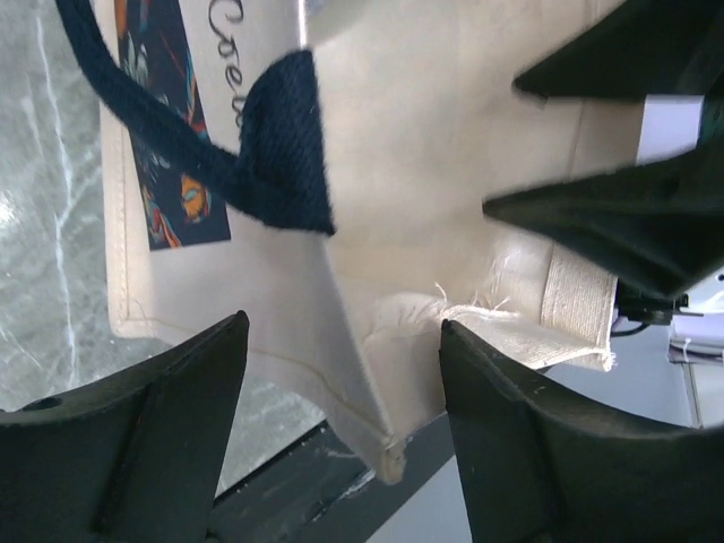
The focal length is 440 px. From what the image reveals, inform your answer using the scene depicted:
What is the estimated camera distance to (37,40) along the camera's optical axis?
266 mm

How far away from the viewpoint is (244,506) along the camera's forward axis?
0.337 m

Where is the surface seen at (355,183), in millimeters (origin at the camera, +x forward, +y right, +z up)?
(317, -4, 65)

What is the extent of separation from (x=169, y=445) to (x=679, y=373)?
986 millimetres

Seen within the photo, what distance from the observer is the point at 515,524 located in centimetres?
7.7

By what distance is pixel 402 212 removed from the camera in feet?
0.943

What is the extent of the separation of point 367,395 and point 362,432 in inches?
0.45

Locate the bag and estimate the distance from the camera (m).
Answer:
(396, 375), 0.138 m

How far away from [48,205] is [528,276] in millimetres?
280

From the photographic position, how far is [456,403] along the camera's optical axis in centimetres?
12.2

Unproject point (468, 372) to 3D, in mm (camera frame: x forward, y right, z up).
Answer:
(108, 26, -24)

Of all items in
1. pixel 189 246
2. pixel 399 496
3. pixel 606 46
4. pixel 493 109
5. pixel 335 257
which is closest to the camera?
pixel 606 46

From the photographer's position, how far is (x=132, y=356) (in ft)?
0.973

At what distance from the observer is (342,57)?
0.325 metres

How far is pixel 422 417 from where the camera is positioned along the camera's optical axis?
13.0cm

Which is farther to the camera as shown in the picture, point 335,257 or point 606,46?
point 335,257

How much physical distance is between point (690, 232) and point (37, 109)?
0.340 m

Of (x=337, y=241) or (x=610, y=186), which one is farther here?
(x=337, y=241)
